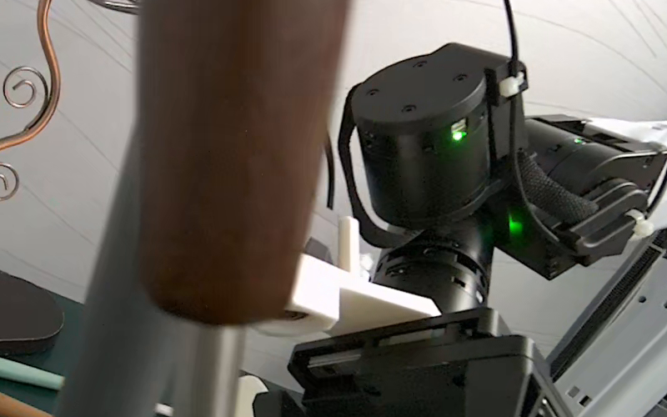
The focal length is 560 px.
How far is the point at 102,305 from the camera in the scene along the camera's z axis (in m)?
0.065

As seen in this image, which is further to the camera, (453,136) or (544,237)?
(544,237)

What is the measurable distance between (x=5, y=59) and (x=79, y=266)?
9.56 inches

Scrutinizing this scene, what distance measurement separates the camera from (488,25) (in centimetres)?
72.9

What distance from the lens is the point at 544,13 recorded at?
739 mm

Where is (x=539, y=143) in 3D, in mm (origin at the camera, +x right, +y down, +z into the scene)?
(102, -29, 347)

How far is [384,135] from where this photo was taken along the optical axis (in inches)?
11.35

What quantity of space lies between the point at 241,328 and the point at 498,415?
17.0 centimetres

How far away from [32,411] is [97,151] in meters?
0.320

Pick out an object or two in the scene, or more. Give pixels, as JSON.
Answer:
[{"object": "brown wooden handle", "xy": [242, 62]}]

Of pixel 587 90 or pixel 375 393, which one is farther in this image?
pixel 587 90

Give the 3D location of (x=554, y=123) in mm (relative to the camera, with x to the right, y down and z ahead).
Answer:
(119, -43, 381)

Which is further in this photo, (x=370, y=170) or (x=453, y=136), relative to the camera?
(x=370, y=170)

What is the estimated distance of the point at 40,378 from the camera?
45.3 centimetres

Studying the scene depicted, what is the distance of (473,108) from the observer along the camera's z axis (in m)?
0.285

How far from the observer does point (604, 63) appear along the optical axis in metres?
0.773

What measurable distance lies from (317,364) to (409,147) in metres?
0.105

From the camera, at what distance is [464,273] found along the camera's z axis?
0.299 metres
